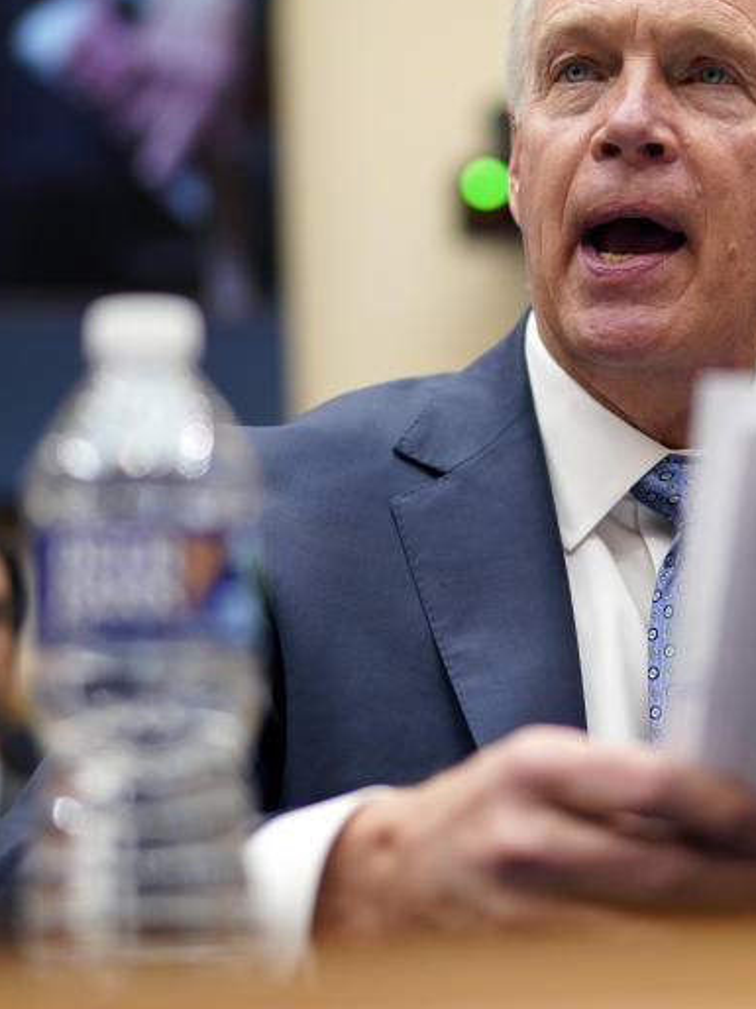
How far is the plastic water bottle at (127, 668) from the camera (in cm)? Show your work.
Endpoints: (140, 293), (148, 958)
Actual size ≈ 19.1 cm
Apparent size = √((148 - 140)² + (958 - 293)²) = 665 px
Focal length ≈ 4380 px
Distance from the camera = focal length · actual size / apparent size = 4380 · 19.1 / 665 = 125.8 cm
